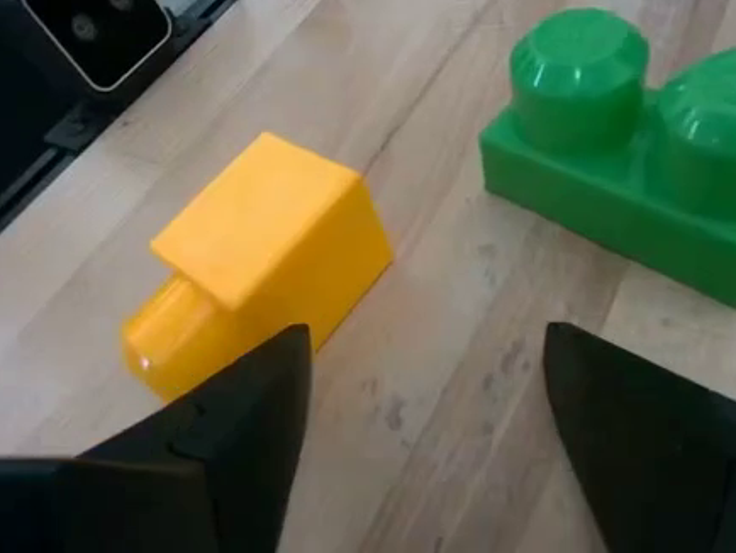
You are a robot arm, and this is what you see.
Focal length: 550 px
> Gripper-frame vertical error to the yellow brick at pixel (273,246)? Report lengths in cm.
Up by 1.9 cm.
> How much should the claw move across and up or down to aim at the green plastic brick at pixel (684,170)? Report lengths in cm.
Right by 4.4 cm and up by 3.5 cm.
> Could you tell me how far to the left or right the yellow brick at pixel (273,246) is from the fingers? Report lengths in cm.
Left by 3.0 cm.
